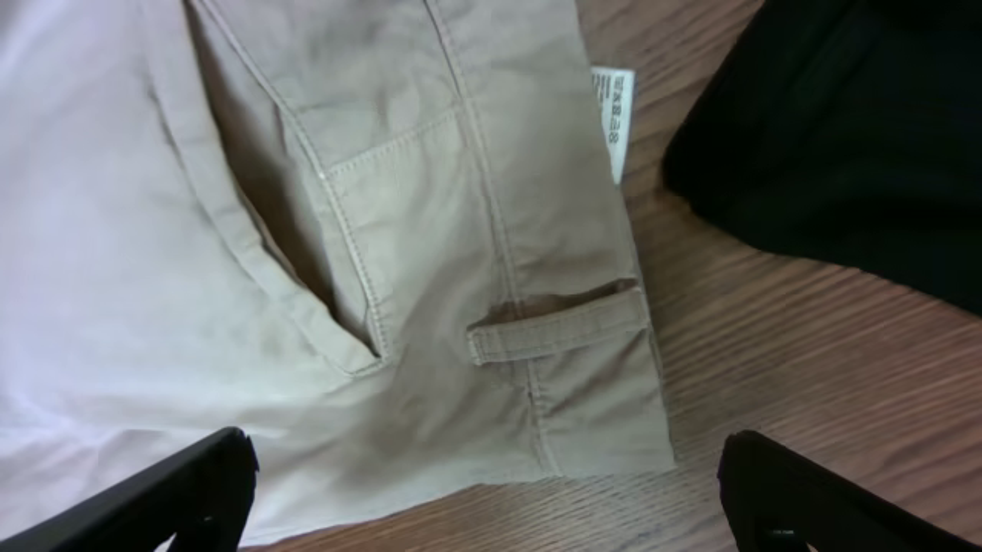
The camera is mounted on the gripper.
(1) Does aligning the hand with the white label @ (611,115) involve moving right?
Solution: yes
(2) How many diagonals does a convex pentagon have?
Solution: Five
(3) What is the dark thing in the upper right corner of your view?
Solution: It is a piece of black fabric, probably a garment.
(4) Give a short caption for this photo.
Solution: Gripper above folded clothing
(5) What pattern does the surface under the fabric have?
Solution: It has a brown wood grain with fine darker streaks.
